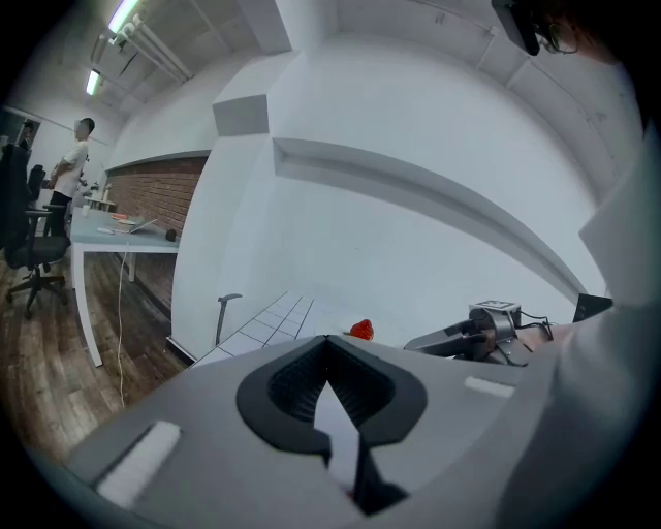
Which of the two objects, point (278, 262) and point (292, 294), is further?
point (278, 262)

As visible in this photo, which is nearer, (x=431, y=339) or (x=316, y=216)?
(x=431, y=339)

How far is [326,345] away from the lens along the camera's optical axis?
0.333 ft

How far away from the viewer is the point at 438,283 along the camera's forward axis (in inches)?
28.08

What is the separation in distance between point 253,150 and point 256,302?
2.714 ft

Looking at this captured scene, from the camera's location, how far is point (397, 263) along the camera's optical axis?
2.430 feet

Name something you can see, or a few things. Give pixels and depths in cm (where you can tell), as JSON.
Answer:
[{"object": "strawberry", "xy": [359, 329], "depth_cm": 19.2}, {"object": "person", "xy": [73, 155]}, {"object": "office chair", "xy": [31, 248]}, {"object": "desk", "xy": [113, 232]}]

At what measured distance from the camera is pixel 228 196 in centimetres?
65.5

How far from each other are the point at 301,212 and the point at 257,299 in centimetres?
55.2

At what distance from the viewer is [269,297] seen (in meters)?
0.836

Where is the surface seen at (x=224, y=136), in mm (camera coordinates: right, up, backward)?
(-627, 753, -668)

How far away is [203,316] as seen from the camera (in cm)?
69.5

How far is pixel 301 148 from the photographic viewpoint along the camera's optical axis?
707 mm

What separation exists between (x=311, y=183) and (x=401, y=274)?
67.2 cm

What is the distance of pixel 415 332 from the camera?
733 mm

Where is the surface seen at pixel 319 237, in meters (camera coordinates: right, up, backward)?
(-0.054, 0.134, -0.789)

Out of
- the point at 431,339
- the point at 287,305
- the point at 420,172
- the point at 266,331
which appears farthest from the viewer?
the point at 420,172

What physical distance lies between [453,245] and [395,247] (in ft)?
1.098
